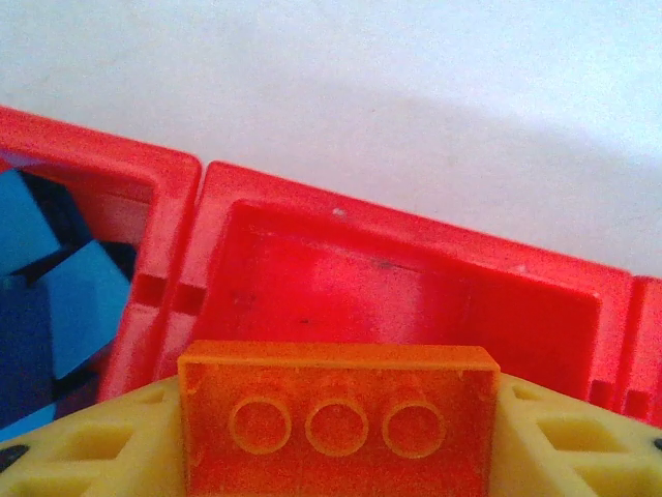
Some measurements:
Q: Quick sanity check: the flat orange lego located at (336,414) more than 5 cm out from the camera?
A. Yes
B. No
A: A
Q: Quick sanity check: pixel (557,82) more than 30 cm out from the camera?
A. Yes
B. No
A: B
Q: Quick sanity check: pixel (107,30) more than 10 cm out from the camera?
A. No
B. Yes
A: B
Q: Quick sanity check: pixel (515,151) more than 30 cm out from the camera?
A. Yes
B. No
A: B
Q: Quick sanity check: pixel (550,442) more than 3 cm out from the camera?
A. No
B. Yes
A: B
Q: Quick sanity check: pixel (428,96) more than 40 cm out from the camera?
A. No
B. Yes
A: A
